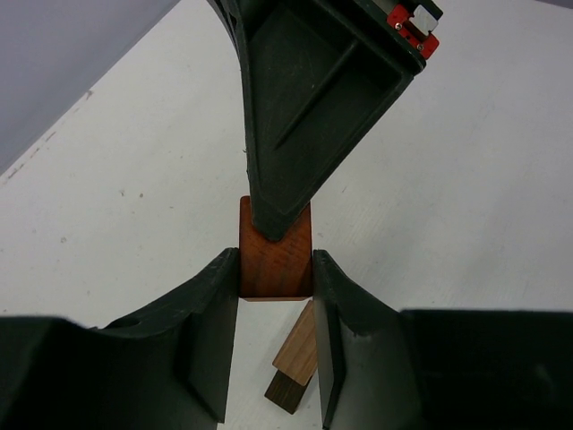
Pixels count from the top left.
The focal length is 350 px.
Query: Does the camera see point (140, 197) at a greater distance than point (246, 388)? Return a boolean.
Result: true
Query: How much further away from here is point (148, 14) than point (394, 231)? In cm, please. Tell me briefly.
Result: By about 21.2cm.
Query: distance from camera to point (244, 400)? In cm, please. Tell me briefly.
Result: Its depth is about 33.4cm.
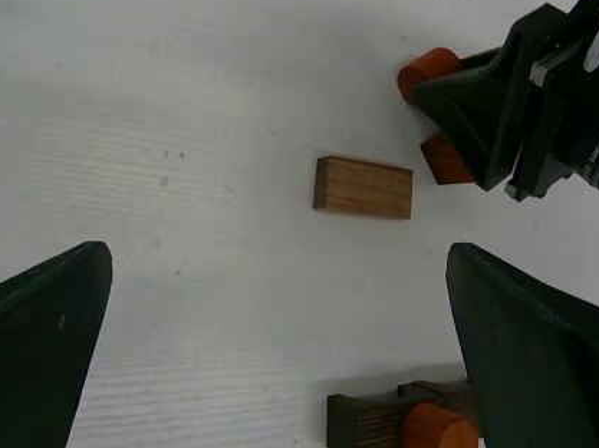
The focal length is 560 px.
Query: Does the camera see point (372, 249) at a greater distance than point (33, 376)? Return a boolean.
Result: true
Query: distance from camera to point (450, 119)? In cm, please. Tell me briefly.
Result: Its depth is about 32.3cm.
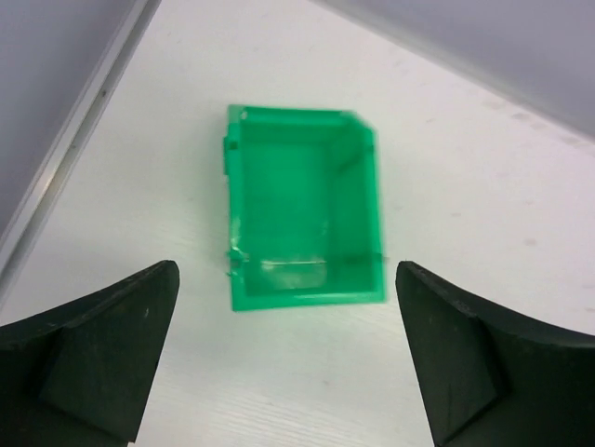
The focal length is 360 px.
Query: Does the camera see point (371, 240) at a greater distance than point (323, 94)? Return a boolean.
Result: false
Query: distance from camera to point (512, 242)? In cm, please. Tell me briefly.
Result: Its depth is about 40.7cm.
